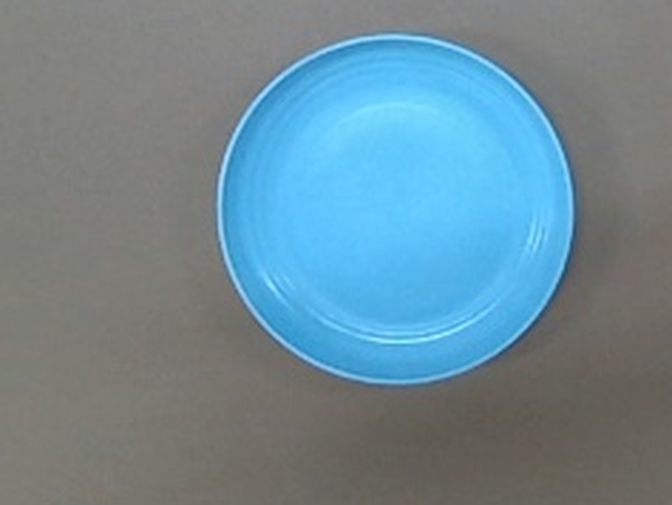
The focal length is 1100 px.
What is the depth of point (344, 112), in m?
0.624
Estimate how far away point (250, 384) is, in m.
0.645
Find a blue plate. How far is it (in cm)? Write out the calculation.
Position in the image: (392, 177)
Edge pixels: (238, 288), (552, 131)
Apparent size = sqrt((552 - 238)^2 + (288 - 131)^2) = 351 px
Actual size: about 19.7 cm
Depth = focal length * actual size / apparent size = 1100 * 19.7 / 351 = 61.7 cm
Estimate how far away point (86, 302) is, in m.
0.637
